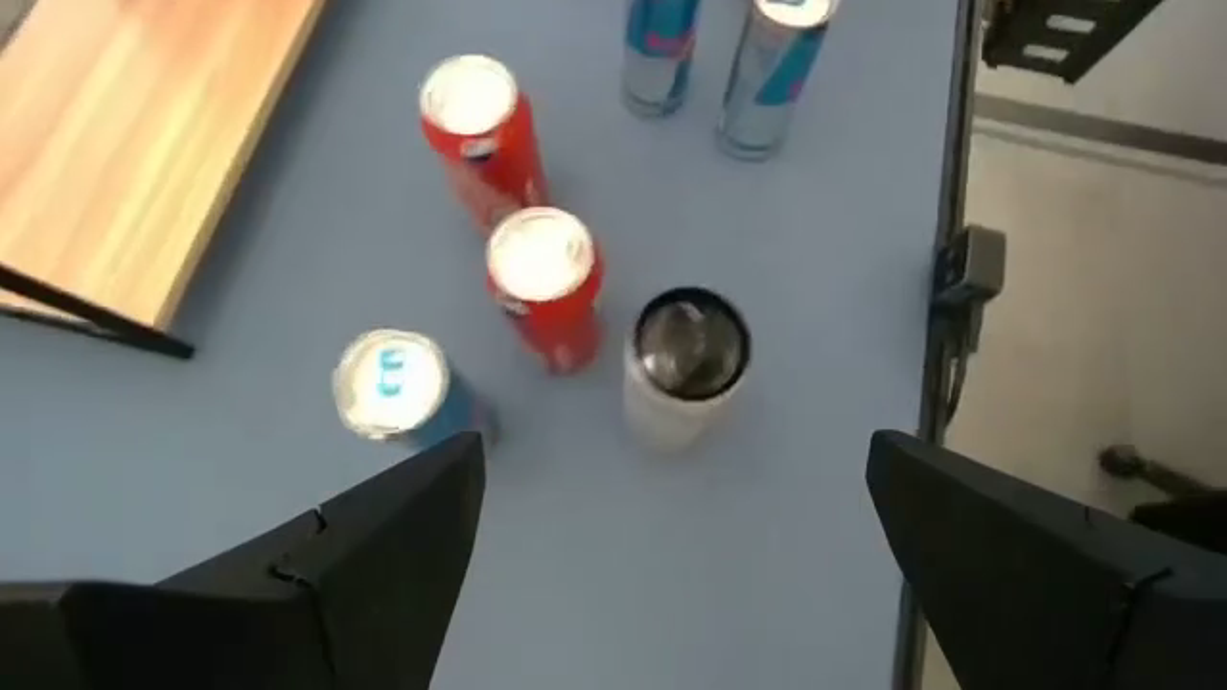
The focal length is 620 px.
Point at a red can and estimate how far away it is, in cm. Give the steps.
Pixel: (470, 98)
Endpoints: (443, 158), (531, 114)
Apparent span = √((531 - 443)² + (158 - 114)²) = 98 px
Physical span ≈ 5.8 cm
Depth = focal length · physical span / apparent span = 620 · 5.8 / 98 = 36.7 cm
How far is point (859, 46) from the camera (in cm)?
52.3
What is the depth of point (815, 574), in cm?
40.6
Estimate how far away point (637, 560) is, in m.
0.41
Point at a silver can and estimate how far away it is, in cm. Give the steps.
Pixel: (687, 344)
Endpoints: (627, 345), (734, 393)
Apparent span = √((734 - 627)² + (393 - 345)²) = 117 px
Physical span ≈ 5.3 cm
Depth = focal length · physical span / apparent span = 620 · 5.3 / 117 = 28.1 cm
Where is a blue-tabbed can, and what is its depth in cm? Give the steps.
Pixel: (790, 56)
Endpoints: (732, 63), (802, 83)
Apparent span = √((802 - 732)² + (83 - 63)²) = 73 px
Physical span ≈ 4.9 cm
Depth = focal length · physical span / apparent span = 620 · 4.9 / 73 = 41.6 cm
